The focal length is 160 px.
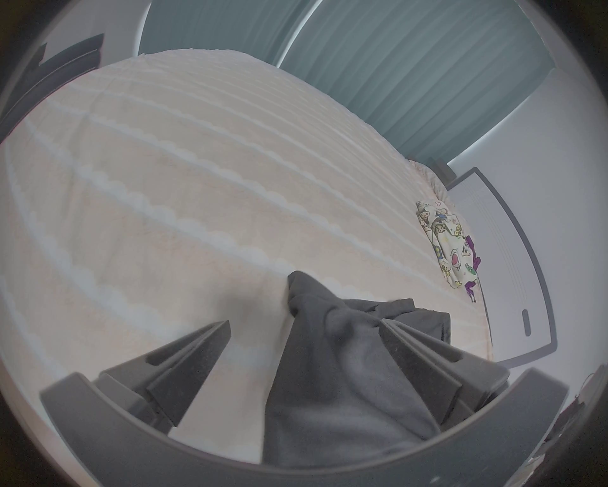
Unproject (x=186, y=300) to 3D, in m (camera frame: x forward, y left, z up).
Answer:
(0.096, 0.081, -0.040)

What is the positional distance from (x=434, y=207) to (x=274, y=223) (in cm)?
55.4

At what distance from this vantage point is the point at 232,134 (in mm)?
196

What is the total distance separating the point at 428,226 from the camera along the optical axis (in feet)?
1.44

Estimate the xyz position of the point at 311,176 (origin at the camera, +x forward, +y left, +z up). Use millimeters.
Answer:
(238, -13, 101)

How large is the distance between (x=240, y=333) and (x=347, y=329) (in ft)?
0.26

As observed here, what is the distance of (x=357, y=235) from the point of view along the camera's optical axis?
0.754 feet

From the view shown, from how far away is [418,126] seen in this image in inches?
42.62

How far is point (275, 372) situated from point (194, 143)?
0.25m

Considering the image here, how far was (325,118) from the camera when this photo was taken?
45.8 centimetres

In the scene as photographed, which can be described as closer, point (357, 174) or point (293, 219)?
point (293, 219)

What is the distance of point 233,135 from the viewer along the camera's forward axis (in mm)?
196

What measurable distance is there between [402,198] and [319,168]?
1.104 feet

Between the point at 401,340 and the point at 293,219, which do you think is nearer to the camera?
the point at 401,340

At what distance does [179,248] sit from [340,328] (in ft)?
0.45

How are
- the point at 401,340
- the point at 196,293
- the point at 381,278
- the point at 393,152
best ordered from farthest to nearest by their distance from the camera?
the point at 393,152 → the point at 381,278 → the point at 196,293 → the point at 401,340

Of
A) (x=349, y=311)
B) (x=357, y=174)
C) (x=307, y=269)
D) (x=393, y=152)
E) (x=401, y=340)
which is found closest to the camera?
(x=401, y=340)

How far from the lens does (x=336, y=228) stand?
21.2 centimetres

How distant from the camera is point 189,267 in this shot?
4.20 inches

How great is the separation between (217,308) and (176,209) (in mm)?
90

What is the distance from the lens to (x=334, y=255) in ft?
0.62

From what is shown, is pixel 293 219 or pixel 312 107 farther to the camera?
pixel 312 107

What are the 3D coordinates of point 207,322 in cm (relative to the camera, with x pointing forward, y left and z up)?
(9.7, 6.6, -5.5)
